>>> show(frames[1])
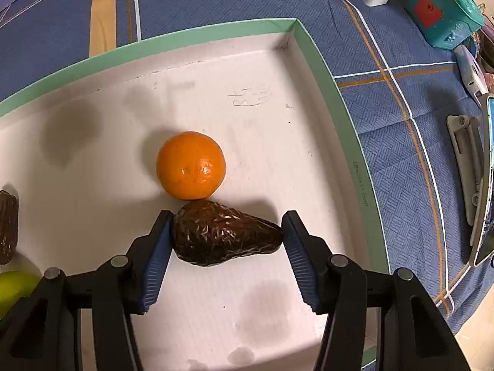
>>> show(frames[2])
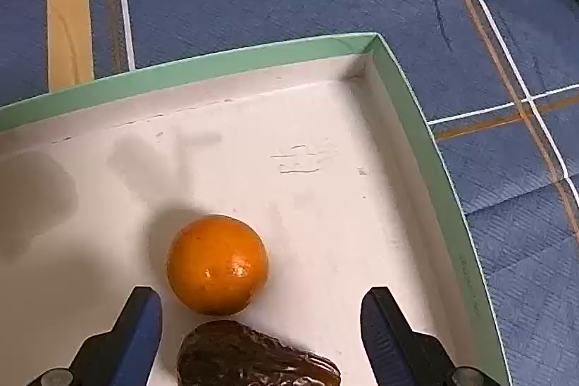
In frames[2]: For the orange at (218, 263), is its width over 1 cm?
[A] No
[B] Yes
B
